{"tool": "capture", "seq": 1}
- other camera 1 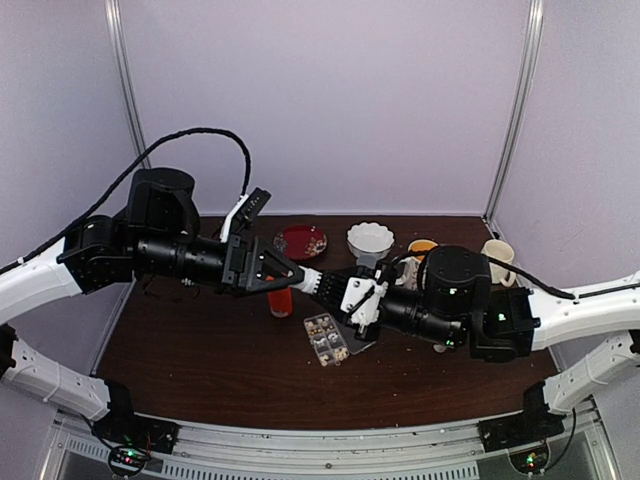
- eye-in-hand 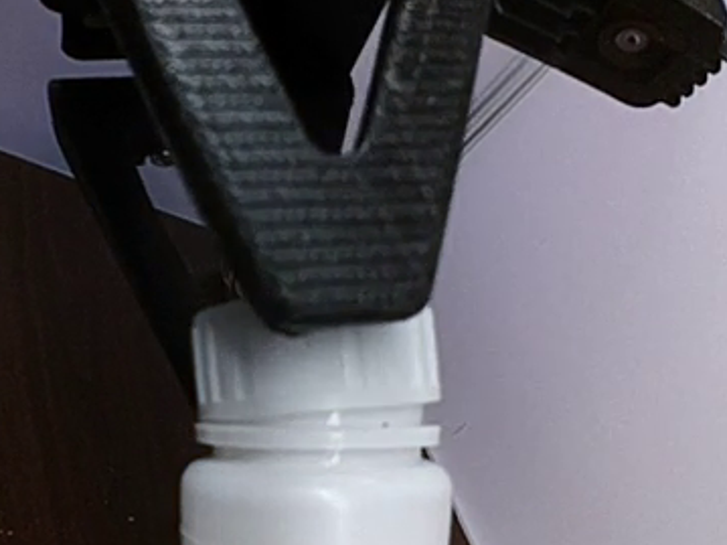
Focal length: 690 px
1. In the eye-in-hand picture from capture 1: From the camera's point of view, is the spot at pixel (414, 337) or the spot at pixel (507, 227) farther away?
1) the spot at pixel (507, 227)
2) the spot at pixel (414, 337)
1
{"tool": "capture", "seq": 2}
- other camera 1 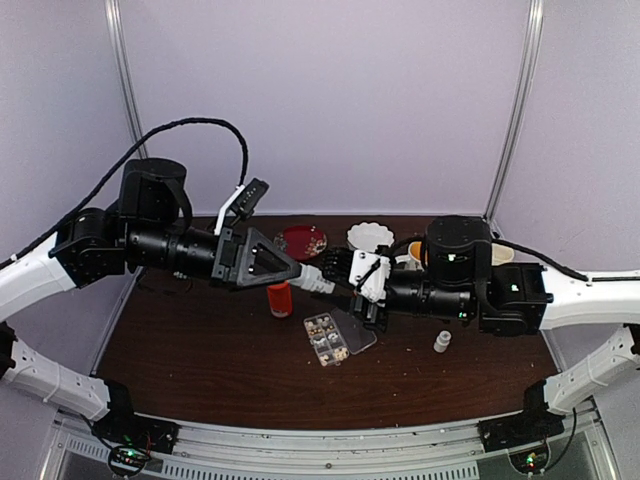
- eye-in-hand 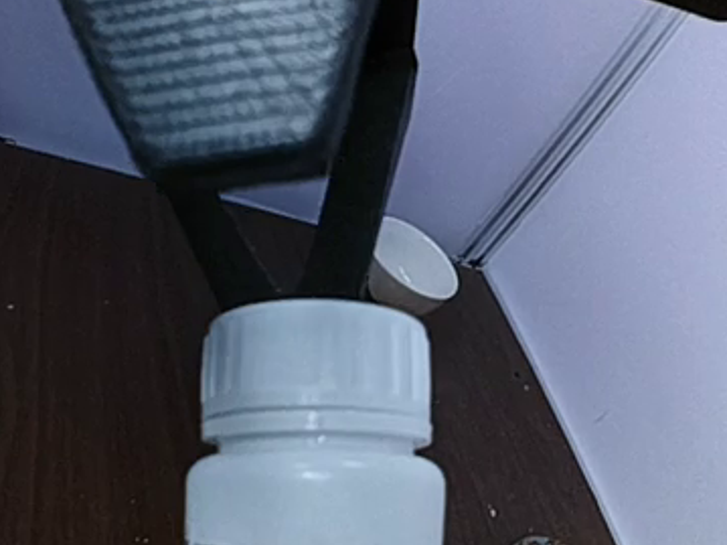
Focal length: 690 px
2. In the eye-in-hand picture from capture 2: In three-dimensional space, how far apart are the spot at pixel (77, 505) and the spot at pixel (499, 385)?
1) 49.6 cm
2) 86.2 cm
1
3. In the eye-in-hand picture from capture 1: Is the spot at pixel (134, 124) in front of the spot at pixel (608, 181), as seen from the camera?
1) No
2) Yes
2
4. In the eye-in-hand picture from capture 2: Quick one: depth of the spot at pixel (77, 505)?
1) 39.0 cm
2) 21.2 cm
1
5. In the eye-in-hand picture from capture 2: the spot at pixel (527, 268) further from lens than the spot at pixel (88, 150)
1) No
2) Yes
2
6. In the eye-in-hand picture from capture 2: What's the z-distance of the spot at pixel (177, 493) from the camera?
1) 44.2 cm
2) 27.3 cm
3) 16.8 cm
1
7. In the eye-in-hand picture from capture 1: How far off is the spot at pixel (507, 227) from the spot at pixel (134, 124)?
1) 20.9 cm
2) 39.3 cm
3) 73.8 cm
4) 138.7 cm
3
